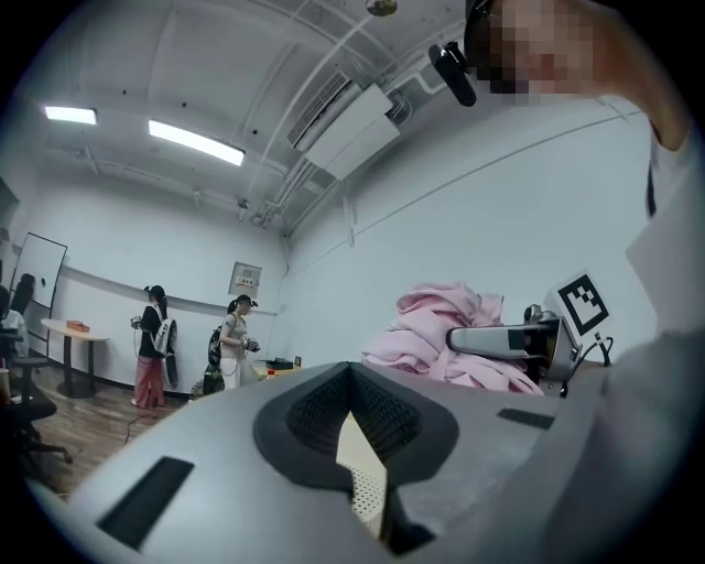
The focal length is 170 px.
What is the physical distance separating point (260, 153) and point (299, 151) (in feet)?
1.689

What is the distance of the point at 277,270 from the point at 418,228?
2.611m

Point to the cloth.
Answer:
(441, 320)

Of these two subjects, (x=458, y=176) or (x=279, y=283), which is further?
(x=279, y=283)

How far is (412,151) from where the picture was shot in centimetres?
138.6

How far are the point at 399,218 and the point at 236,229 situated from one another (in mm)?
2783

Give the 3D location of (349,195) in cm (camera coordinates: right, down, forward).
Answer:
(-3.2, -112.1, 201.9)

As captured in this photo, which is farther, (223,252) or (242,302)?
(223,252)

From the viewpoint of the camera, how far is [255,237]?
2789 millimetres

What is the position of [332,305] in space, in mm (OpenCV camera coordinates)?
(-214, 254, 1754)

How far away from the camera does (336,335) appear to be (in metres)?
1.598

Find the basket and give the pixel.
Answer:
[358, 468]

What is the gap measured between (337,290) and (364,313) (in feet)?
1.503

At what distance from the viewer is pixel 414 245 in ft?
3.878

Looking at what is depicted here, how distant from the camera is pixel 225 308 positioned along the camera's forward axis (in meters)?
2.259

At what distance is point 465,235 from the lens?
3.014 feet

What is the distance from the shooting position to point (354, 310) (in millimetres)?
1501

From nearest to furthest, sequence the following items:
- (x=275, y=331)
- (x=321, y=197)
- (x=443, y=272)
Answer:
(x=443, y=272) < (x=321, y=197) < (x=275, y=331)

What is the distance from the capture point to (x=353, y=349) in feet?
4.592
